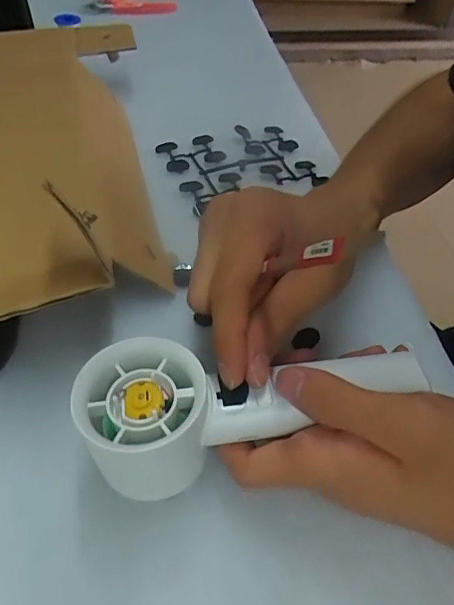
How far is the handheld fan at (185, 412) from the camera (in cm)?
22.8
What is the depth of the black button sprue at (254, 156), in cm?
40.8
